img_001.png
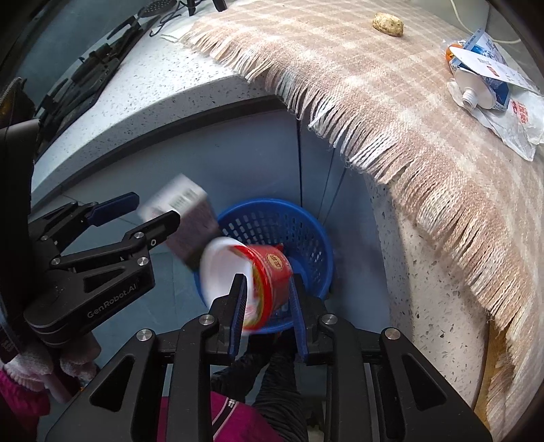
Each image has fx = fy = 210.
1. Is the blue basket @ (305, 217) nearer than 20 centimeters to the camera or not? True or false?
False
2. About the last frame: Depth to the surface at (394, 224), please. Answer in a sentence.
The camera is separated from the surface at (394, 224) by 9.1 centimeters.
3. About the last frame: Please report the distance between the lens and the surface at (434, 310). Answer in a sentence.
The distance between the camera and the surface at (434, 310) comes out to 7.2 centimeters.
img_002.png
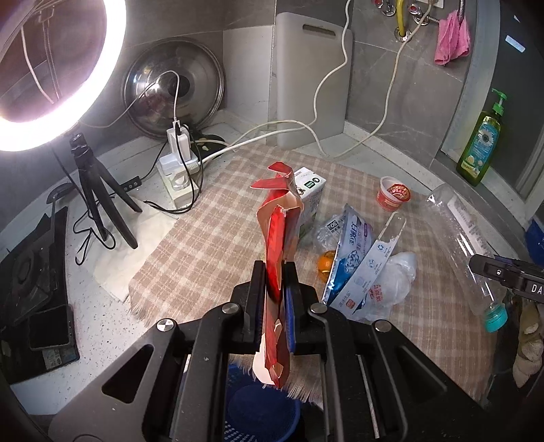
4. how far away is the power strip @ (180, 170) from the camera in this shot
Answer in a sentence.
The power strip @ (180, 170) appears at a camera distance of 35.5 centimeters.
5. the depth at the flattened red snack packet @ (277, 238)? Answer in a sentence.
The distance from the camera to the flattened red snack packet @ (277, 238) is 9.8 centimeters.
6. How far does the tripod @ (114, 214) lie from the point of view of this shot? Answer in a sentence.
Relative to the camera, the tripod @ (114, 214) sits at a depth of 26.1 centimeters.
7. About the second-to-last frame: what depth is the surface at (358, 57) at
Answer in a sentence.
The surface at (358, 57) lies at roughly 10.4 centimeters from the camera.
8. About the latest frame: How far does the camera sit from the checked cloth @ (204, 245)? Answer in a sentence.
The checked cloth @ (204, 245) sits 31.5 centimeters from the camera.
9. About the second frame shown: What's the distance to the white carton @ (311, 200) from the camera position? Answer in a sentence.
The white carton @ (311, 200) has a depth from the camera of 27.1 centimeters.
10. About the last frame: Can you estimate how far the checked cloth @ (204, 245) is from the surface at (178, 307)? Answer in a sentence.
The vector from the surface at (178, 307) to the checked cloth @ (204, 245) has a length of 10.9 centimeters.
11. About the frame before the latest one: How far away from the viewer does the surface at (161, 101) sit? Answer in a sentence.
Looking through the camera, the surface at (161, 101) is about 13.8 centimeters away.
